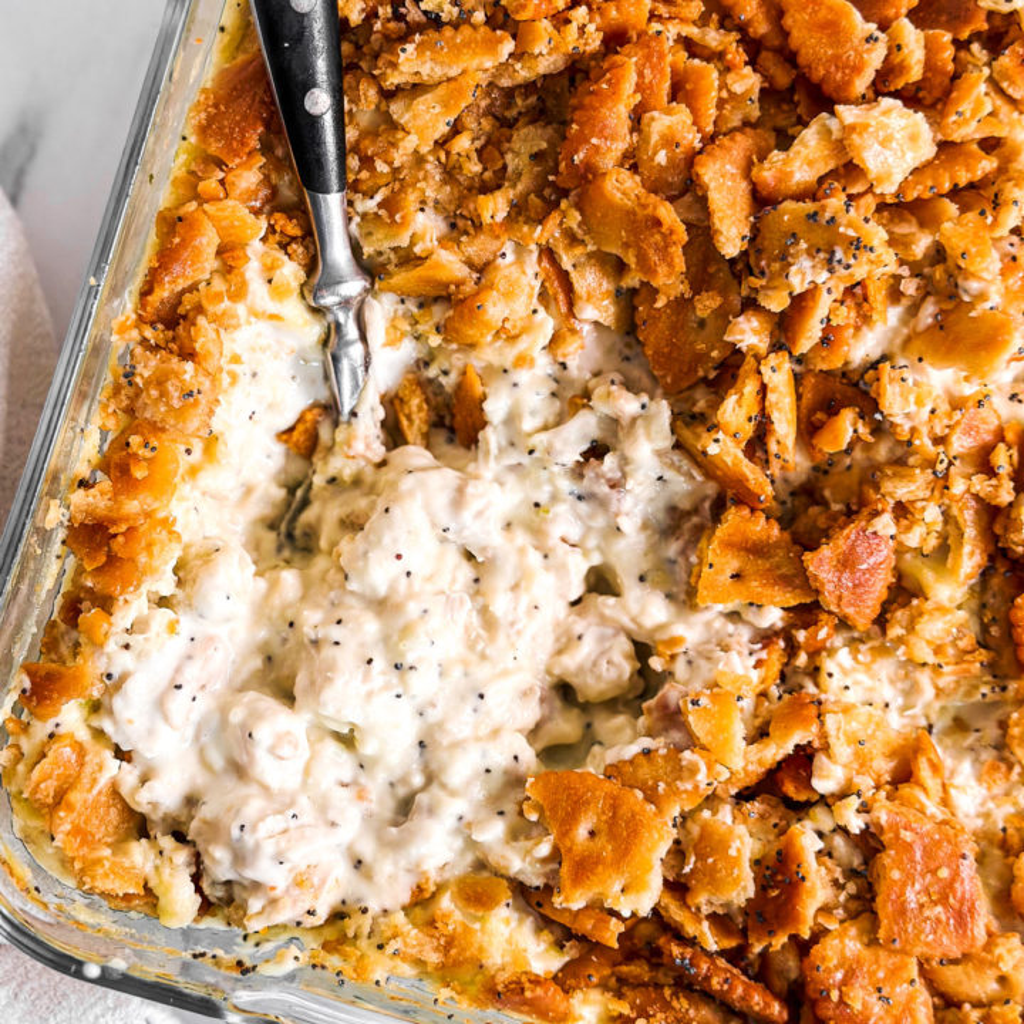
A gripper closing on the crushed cracker piece at pixel (598, 844) needs an opening of about 2.8 centimeters.
